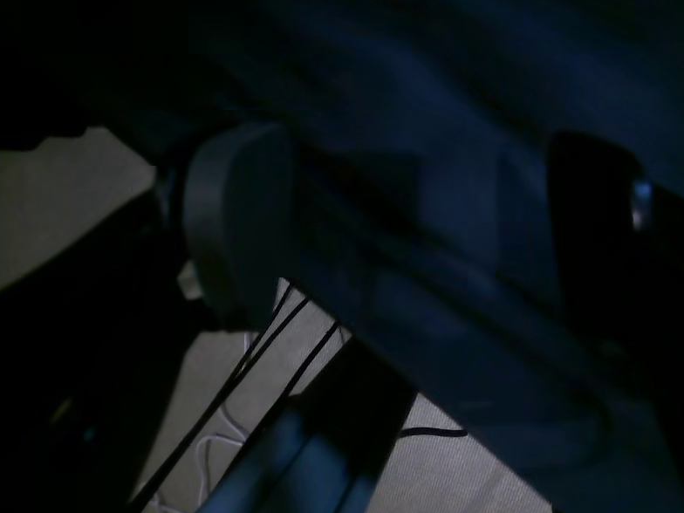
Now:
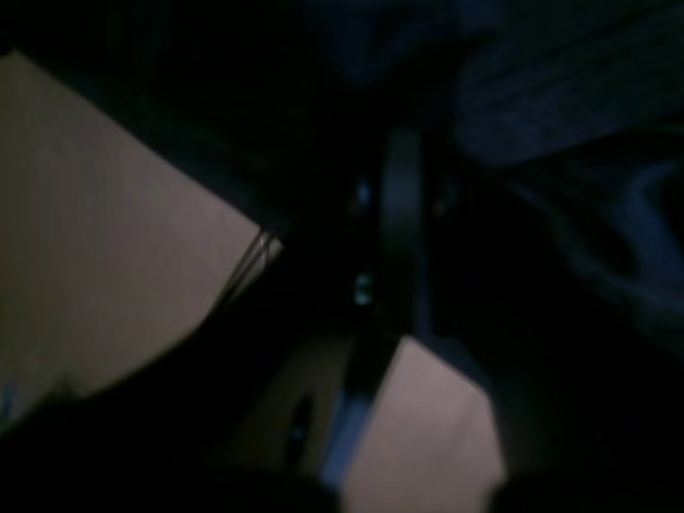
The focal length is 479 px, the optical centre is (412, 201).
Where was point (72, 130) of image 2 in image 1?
[77, 217]
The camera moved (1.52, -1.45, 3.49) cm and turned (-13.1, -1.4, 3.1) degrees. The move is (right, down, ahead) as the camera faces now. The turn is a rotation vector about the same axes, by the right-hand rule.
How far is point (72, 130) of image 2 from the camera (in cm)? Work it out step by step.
In image 1: (77, 217)
Lens distortion: small
Without the rotation = (77, 217) rotated by (13.1, 1.4, -3.1) degrees = (88, 125)
Shift in x = 88 - 72 = 16 px
Pixels from centre = 88 - 412 = -324 px
Depth = (focal length × move right - pixels from centre × move ahead) / shift = (479 × 1.52 - (-324) × 3.49) / 16 = (728.08 - (-1130.76)) / 16 = 1858.84 / 16 = 116.2 cm
